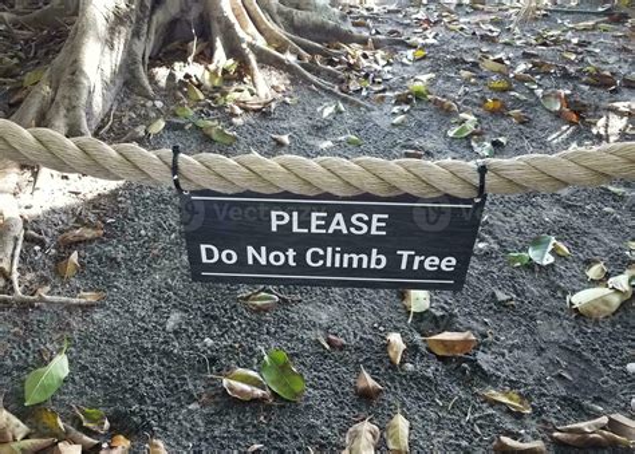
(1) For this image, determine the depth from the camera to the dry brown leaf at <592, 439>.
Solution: approx. 1.33 meters
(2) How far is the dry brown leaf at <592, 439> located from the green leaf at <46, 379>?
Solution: approx. 0.86 meters
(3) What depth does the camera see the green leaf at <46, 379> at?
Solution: approx. 1.35 meters
